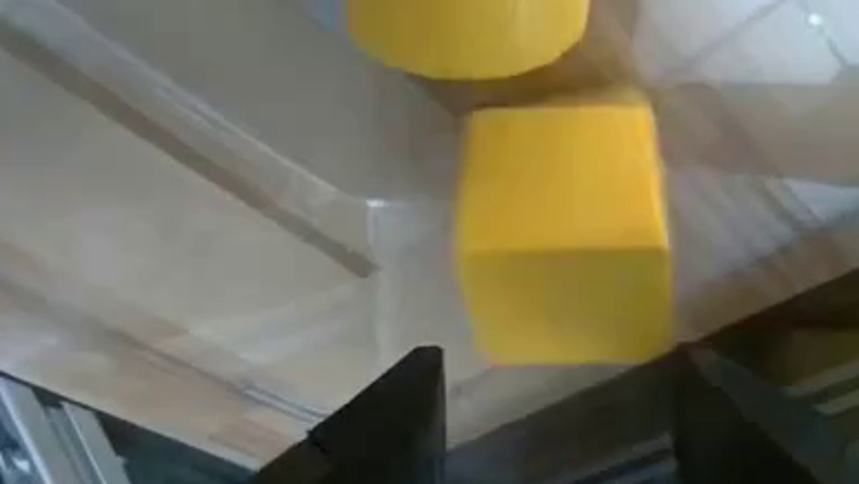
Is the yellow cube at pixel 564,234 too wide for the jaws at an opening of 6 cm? nope
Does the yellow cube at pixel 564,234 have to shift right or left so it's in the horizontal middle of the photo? left
